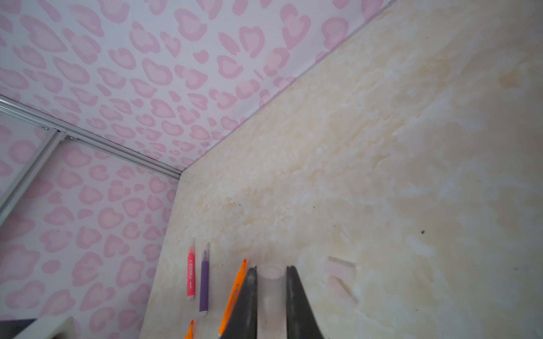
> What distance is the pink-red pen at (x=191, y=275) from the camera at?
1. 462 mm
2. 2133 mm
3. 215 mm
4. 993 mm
1.
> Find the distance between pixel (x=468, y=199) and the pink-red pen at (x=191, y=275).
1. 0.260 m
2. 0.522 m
2.
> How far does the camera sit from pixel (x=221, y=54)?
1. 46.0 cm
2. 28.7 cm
1.
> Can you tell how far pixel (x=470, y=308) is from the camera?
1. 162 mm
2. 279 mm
1.
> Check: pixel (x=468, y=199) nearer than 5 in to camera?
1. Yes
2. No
2.
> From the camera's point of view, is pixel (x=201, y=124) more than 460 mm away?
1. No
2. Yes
2.
